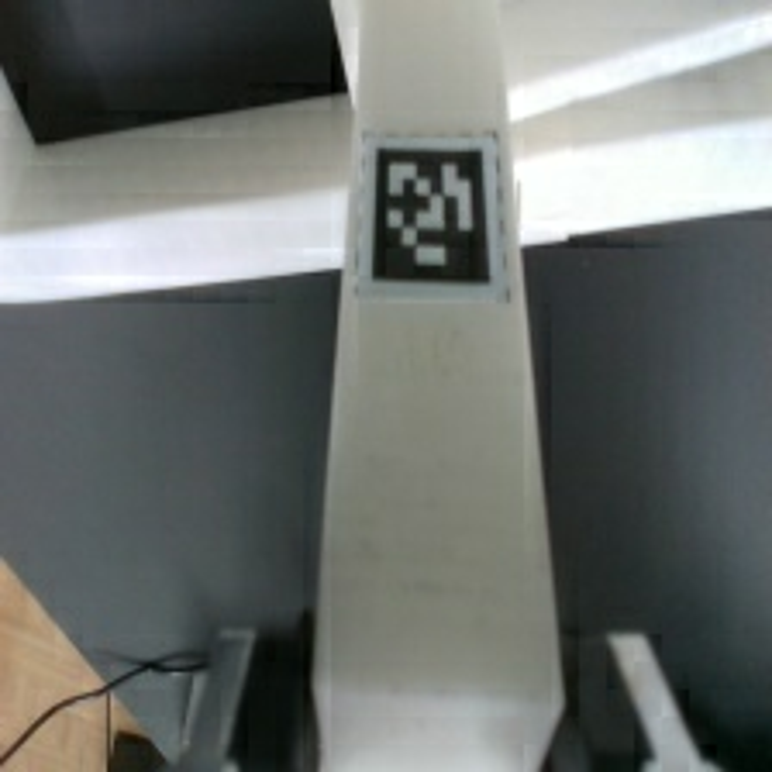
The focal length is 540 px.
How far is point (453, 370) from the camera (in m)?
0.08
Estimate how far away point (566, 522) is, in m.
0.32
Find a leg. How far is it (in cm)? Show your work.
Position in the image: (432, 449)
Opposite edges: (336, 386), (532, 386)
Apparent size = 532 - 336 = 196 px
Actual size ≈ 2.9 cm
Distance = focal length · actual size / apparent size = 540 · 2.9 / 196 = 8.0 cm
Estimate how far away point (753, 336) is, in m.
0.24
